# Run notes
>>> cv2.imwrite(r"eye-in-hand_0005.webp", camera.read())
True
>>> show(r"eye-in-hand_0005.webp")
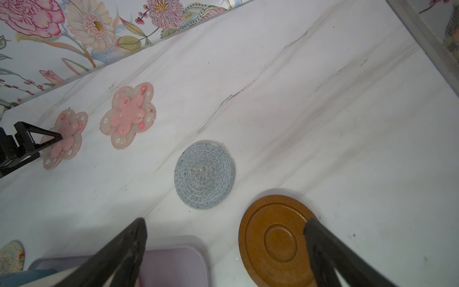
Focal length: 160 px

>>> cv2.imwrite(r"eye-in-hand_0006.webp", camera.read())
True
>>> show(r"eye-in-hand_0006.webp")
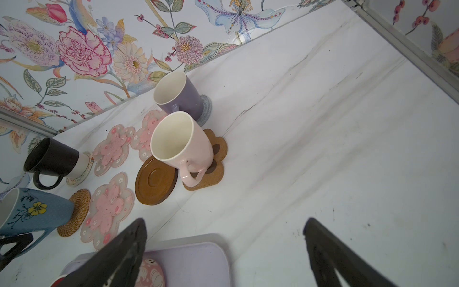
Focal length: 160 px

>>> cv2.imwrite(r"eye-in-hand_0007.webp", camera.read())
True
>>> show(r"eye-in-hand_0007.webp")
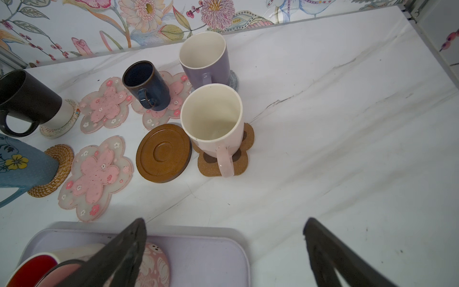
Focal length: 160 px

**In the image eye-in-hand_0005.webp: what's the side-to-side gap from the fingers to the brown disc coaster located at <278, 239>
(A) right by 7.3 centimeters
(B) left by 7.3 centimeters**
A

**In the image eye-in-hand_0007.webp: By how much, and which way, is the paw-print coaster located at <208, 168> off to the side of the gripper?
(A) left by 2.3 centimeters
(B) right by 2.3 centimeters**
A

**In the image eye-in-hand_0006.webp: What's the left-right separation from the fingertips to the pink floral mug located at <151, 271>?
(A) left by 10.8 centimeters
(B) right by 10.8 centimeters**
A

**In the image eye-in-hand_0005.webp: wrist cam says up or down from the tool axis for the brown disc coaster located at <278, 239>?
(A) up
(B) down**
B

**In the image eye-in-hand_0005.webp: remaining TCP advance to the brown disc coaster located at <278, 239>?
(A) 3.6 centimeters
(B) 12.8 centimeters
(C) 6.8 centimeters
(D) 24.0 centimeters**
C

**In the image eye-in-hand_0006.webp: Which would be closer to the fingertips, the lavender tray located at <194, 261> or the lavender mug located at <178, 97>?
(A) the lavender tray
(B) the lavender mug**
A

